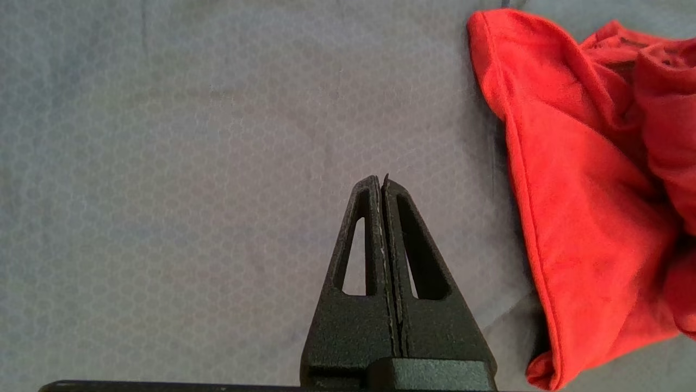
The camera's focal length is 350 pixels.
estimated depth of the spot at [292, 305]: 22.4 centimeters.
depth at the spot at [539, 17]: 25.3 centimeters.
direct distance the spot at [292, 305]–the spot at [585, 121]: 25.6 centimeters.
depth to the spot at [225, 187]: 21.0 centimeters.
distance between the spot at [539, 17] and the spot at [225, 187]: 24.8 centimeters.
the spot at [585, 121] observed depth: 26.9 centimeters.
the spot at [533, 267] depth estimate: 24.8 centimeters.
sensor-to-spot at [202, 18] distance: 20.6 centimeters.
